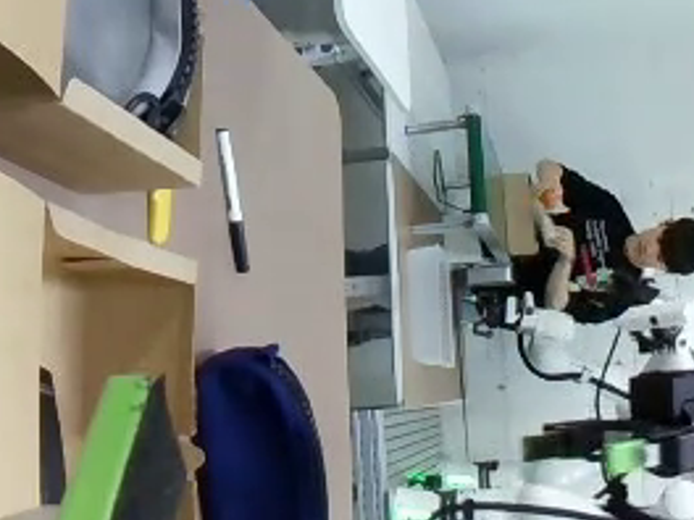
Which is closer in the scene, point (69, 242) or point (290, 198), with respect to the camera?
point (69, 242)

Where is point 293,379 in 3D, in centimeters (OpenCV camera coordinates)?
(-4.8, 10.6, 83.5)

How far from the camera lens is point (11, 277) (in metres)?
0.392

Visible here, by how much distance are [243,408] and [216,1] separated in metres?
0.377

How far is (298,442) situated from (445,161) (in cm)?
184.3

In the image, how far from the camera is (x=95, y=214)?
0.640 metres

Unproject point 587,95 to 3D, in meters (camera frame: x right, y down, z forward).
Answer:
(1.023, -0.689, 3.921)

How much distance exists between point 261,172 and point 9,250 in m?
0.601

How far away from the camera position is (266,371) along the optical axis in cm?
80.5

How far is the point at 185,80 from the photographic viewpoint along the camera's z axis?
23.53 inches

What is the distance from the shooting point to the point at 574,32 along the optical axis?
394.3cm

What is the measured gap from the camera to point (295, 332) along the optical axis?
3.447 ft

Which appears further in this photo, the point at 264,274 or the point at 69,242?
the point at 264,274

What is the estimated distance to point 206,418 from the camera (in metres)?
0.789

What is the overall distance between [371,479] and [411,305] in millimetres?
406

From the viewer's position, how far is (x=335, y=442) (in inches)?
46.57

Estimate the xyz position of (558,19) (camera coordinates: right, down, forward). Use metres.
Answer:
(0.891, -1.004, 3.851)

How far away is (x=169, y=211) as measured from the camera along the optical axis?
2.447 ft

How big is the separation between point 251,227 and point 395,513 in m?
1.318

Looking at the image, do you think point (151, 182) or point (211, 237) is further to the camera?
point (211, 237)

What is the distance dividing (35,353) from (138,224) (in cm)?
30.2

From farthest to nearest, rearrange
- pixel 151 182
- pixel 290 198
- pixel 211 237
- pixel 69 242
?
pixel 290 198 → pixel 211 237 → pixel 151 182 → pixel 69 242

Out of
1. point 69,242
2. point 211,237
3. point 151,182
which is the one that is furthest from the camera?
point 211,237
